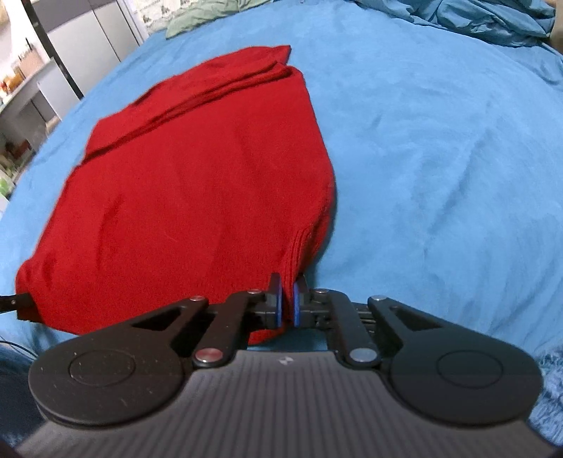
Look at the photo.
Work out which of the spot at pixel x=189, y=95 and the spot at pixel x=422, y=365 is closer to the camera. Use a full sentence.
Comparing the spot at pixel x=189, y=95 with the spot at pixel x=422, y=365, the nearer to the camera is the spot at pixel x=422, y=365.
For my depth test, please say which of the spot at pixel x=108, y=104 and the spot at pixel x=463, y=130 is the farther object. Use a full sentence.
Comparing the spot at pixel x=463, y=130 and the spot at pixel x=108, y=104, the more distant object is the spot at pixel x=108, y=104.
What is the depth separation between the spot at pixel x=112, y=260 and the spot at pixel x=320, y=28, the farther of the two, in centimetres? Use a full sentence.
Depth-wise, the spot at pixel x=320, y=28 exceeds the spot at pixel x=112, y=260 by 27.6 cm.
